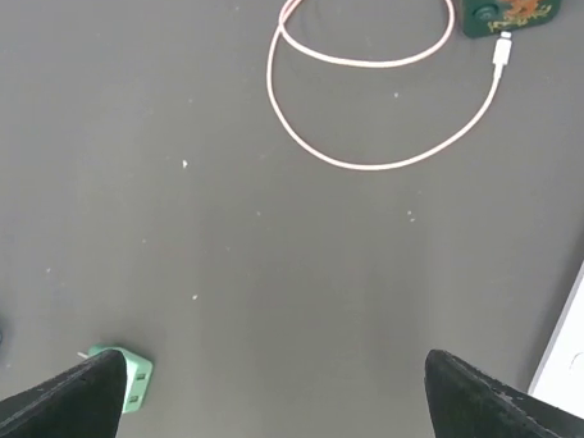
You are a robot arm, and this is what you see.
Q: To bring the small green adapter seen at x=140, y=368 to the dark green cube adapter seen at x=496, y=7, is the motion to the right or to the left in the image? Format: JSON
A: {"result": "right"}
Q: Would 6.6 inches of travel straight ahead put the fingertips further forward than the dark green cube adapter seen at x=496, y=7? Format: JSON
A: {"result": false}
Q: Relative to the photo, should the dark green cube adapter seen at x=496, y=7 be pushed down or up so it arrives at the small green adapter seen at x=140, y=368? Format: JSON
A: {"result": "down"}
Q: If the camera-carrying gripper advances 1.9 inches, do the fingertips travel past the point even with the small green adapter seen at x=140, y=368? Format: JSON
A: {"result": false}
